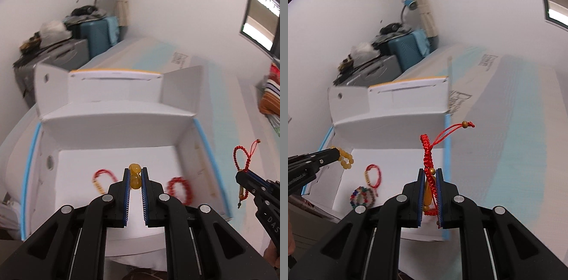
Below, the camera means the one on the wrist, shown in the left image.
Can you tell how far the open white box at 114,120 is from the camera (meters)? 0.256 meters.
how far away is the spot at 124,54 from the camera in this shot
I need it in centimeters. 71.1 centimeters.
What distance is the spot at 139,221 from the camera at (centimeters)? 24.2 centimeters.
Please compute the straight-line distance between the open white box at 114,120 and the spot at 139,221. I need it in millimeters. 216 millimeters.
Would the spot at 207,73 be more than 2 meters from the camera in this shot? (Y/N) N.
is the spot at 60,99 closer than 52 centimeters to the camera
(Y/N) Y.
